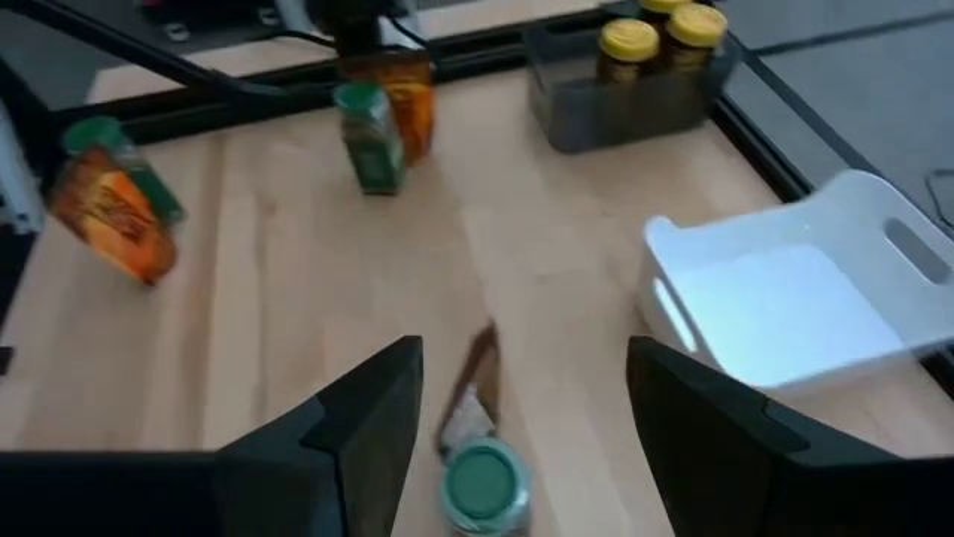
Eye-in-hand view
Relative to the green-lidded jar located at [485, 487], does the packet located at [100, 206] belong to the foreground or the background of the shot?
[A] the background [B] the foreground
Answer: [A]
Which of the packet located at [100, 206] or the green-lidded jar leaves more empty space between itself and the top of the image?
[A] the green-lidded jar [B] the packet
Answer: [A]
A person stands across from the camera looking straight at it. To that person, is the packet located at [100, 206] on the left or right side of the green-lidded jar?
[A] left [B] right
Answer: [B]
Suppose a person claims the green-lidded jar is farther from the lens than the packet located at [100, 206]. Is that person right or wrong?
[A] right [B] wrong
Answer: [B]
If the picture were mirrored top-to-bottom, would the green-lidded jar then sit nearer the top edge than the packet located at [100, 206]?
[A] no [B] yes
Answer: [B]
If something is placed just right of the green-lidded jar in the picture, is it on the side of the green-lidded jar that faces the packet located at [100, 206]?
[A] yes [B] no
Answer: [B]
